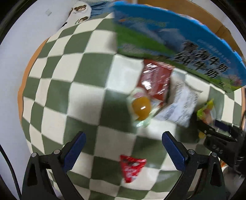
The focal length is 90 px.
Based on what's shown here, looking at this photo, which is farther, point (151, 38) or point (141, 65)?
point (141, 65)

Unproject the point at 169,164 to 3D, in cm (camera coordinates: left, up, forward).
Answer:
(-11.0, -14.0, 16.7)

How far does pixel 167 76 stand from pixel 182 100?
5.5 cm

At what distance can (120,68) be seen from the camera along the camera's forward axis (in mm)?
182

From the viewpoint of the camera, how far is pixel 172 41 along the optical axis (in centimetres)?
10.8

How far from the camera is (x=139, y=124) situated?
17.8 cm

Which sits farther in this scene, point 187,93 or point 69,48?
point 69,48

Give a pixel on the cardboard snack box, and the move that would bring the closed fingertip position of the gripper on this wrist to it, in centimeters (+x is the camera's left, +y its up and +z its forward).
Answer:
[176,41], offset (-8.4, 13.2, -2.6)

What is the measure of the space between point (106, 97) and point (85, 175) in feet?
0.684

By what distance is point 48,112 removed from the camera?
0.196 meters

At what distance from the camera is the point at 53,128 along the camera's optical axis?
192mm

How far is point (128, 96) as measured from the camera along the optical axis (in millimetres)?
180

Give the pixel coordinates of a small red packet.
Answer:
(132,166)

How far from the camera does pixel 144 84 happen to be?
0.178 m

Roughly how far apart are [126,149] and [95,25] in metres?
0.335

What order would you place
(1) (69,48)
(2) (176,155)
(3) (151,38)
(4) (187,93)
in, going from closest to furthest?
(2) (176,155) → (3) (151,38) → (4) (187,93) → (1) (69,48)

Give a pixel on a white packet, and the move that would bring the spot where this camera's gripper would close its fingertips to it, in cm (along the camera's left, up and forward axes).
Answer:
[179, 106], offset (-10.8, 3.1, 2.4)

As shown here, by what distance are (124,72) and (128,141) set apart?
0.140 meters

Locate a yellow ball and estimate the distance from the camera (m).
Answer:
[141,108], 0.166 m

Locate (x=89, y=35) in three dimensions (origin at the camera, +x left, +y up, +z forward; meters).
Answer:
(0.090, 0.183, 0.192)

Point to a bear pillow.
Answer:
(80, 12)

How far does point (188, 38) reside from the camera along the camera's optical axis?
0.287ft
